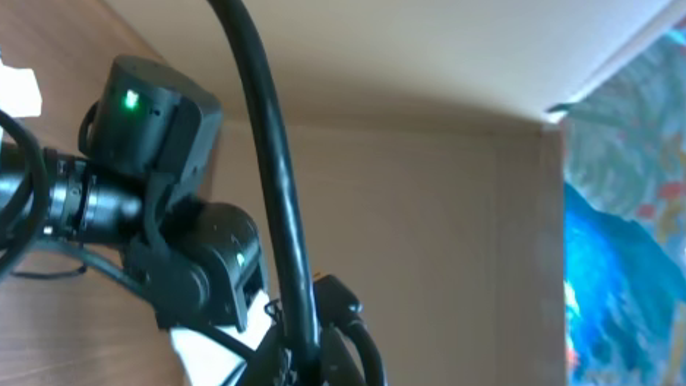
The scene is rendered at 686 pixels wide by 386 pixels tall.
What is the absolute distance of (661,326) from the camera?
2.338 m

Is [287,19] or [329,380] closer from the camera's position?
[329,380]

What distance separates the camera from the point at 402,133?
1096 mm

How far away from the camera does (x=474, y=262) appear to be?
102.7 centimetres

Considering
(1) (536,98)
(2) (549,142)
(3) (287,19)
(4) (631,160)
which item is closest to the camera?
(3) (287,19)

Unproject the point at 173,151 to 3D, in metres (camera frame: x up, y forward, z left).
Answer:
(0.025, 0.279, 0.103)

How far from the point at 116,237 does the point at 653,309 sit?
8.753 feet

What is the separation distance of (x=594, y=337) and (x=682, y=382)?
15.25 inches

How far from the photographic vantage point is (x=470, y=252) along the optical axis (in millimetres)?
1033

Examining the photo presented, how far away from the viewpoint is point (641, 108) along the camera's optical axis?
254.8 cm

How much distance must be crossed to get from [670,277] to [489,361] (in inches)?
73.85

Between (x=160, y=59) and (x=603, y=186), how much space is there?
2.367 m

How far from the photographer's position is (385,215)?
1064mm

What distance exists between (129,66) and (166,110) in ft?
0.110

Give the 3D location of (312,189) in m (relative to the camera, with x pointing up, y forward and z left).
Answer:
(0.009, 1.088, 0.073)

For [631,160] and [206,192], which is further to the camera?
[631,160]

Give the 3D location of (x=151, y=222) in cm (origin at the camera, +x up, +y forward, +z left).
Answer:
(-1.8, 27.6, 11.5)

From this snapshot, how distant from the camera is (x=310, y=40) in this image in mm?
729

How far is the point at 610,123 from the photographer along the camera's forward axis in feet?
8.374

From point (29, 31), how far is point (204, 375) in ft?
1.487

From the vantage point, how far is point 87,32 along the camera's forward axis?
0.611 meters

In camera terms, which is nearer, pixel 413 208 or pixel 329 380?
pixel 329 380

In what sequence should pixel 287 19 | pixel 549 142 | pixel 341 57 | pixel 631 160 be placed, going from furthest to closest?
pixel 631 160 > pixel 549 142 > pixel 341 57 > pixel 287 19
